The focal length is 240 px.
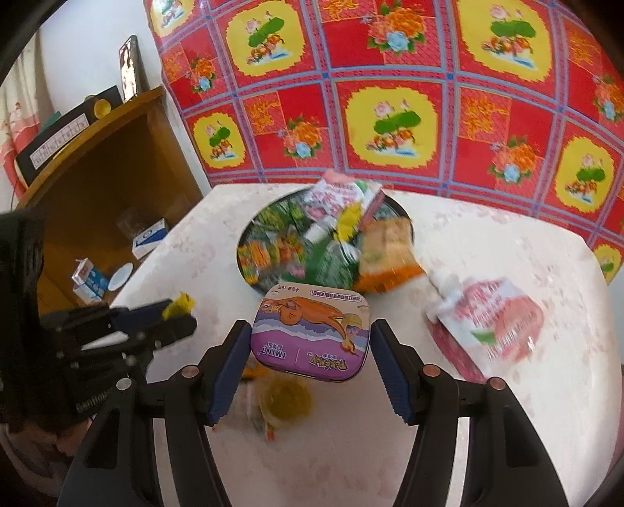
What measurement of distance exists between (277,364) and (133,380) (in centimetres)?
6.6

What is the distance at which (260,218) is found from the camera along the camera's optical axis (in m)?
0.239

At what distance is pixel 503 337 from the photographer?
10.7 cm

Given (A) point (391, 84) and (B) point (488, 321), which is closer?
(B) point (488, 321)

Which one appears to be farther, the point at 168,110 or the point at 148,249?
the point at 148,249

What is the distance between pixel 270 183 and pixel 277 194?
3.12 inches

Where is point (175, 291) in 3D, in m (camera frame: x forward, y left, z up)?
(0.243, 0.157, -0.035)

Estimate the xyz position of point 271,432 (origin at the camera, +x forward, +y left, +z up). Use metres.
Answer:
(0.131, 0.027, -0.116)

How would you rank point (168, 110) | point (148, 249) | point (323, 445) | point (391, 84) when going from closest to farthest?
point (323, 445) → point (391, 84) → point (168, 110) → point (148, 249)

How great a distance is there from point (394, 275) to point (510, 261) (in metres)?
0.147

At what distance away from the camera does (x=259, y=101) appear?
284 millimetres

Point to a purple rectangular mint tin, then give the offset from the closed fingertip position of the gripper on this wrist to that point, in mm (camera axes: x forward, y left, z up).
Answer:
[310, 330], offset (-16, 2, 3)

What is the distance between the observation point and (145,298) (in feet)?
0.804

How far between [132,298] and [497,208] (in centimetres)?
48.4

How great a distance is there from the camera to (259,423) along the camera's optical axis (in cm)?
12.6

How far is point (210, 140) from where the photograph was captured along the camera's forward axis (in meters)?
0.370

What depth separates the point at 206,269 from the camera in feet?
0.841

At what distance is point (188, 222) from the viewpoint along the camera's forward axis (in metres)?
0.339
